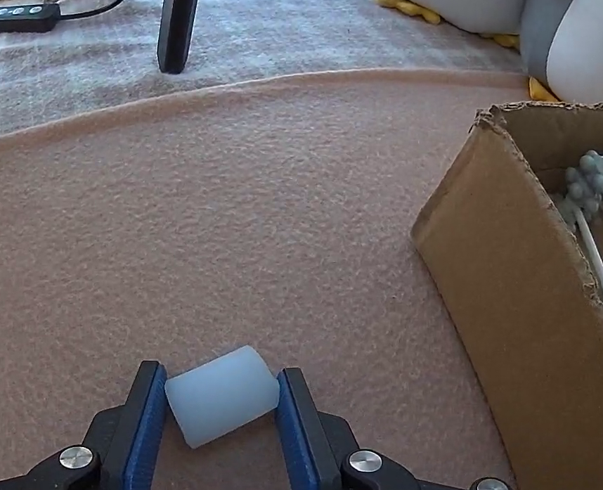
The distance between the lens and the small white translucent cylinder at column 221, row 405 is 11.0 centimetres.
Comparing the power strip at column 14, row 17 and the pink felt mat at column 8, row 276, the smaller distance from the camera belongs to the pink felt mat.
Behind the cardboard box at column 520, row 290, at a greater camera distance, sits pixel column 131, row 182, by 4.2 centimetres.
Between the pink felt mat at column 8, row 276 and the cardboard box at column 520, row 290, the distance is 16.6 centimetres.
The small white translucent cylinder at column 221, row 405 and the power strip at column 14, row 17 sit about 26.6 centimetres from each other.
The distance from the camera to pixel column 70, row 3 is 23.1 centimetres.
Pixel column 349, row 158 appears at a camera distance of 18.8 centimetres.
